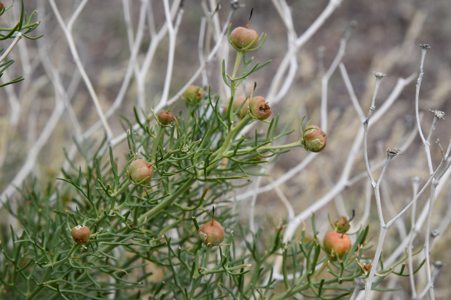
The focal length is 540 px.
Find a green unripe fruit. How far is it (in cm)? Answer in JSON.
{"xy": [244, 38], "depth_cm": 17.1}
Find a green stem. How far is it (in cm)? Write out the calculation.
Position in the image: (269, 147)
Opposite edges: (224, 152), (303, 143)
Size in pixels = sqrt((303 - 224)^2 + (152 - 143)^2) = 80 px
Real size: about 2.5 cm
Distance = focal length * real size / size in pixels = 540 * 2.5 / 80 = 16.9 cm
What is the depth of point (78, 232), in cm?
15.6
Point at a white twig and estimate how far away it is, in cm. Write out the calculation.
Position in the image: (417, 109)
Opposite edges: (420, 45), (430, 174)
Size in pixels = sqrt((430 - 420)^2 + (174 - 45)^2) = 129 px
Real size: about 4.4 cm
Distance = focal length * real size / size in pixels = 540 * 4.4 / 129 = 18.4 cm
